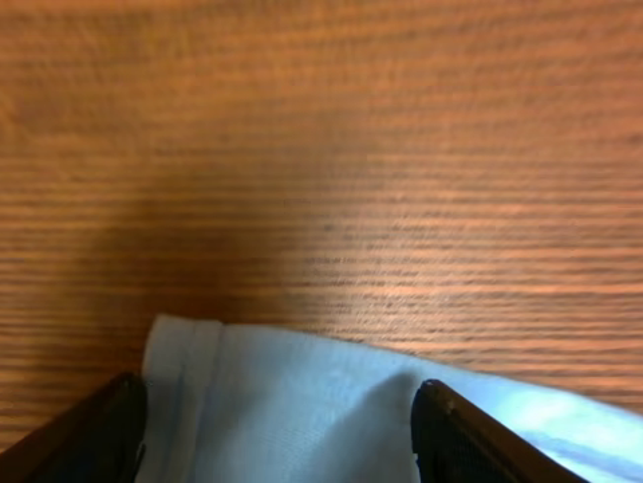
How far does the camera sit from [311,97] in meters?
0.118

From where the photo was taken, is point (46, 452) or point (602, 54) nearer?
point (46, 452)

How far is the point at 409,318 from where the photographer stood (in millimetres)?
111

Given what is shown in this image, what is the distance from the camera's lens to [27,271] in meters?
0.105

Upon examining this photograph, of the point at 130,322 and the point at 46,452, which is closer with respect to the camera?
the point at 46,452

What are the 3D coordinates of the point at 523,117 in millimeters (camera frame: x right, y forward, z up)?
(54, 122, 33)

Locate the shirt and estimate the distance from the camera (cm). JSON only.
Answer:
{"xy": [253, 401], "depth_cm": 10.2}

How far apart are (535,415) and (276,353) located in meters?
0.063

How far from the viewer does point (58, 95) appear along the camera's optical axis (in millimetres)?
113

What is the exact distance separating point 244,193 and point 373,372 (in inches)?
2.16

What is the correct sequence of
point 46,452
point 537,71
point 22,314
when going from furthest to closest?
point 537,71 → point 22,314 → point 46,452

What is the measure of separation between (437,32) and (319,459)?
4.55 inches

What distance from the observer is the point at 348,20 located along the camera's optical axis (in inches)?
4.80

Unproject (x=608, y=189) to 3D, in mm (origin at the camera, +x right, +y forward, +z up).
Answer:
(75, 120, 14)

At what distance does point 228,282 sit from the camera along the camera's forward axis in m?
0.109

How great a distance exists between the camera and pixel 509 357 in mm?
112

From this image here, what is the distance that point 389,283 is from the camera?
0.368 feet

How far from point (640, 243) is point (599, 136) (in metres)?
0.030
